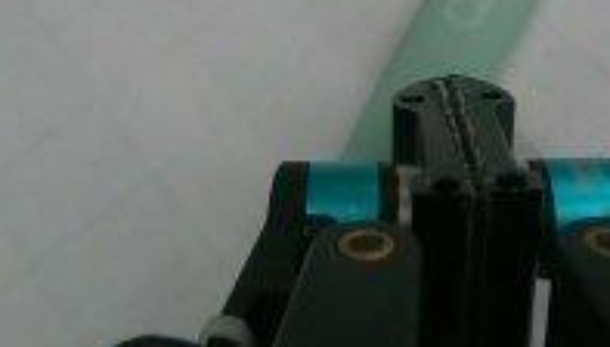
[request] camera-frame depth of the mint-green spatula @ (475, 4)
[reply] Around 4.6 in.
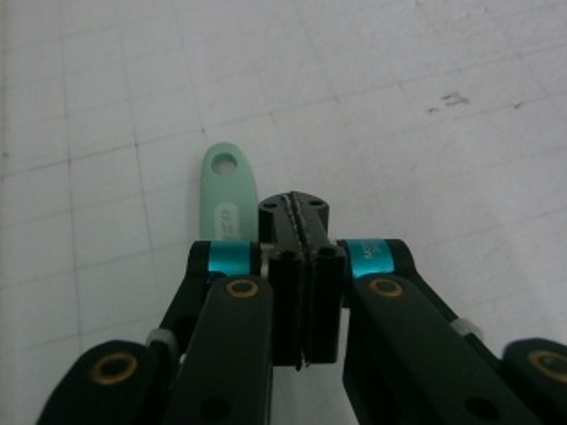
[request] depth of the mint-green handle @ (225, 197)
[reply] Around 4.8 in.
